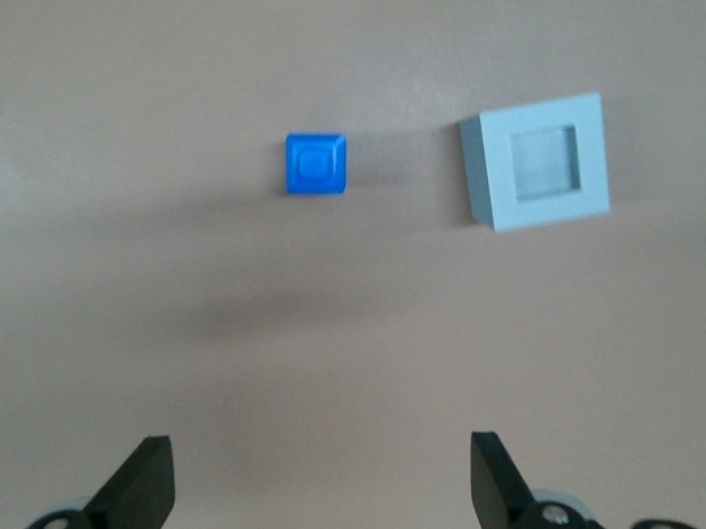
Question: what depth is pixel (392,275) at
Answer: 465 millimetres

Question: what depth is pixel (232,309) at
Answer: 471 millimetres

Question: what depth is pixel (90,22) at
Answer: 425 millimetres

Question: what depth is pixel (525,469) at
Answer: 496 millimetres

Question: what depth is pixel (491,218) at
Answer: 389 millimetres

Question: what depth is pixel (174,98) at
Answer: 437 millimetres

